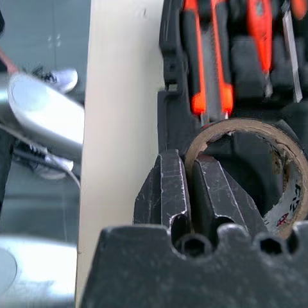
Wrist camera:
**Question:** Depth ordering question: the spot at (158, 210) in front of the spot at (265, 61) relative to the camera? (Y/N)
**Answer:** Y

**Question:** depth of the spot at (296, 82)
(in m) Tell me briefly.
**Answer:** The depth of the spot at (296, 82) is 0.173 m.

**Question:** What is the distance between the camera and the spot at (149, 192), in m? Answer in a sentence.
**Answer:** The range from the camera to the spot at (149, 192) is 0.071 m.

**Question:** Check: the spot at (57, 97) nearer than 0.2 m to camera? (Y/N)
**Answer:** N

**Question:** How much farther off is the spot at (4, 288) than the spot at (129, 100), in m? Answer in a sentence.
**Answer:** Subtracting the depth of the spot at (129, 100) from that of the spot at (4, 288) gives 0.074 m.

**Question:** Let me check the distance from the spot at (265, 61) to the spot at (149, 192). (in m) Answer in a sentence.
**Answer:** The distance from the spot at (265, 61) to the spot at (149, 192) is 0.157 m.

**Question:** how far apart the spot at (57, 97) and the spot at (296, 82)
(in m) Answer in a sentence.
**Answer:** In the real scene, the spot at (57, 97) and the spot at (296, 82) are separated by 0.345 m, point to point.

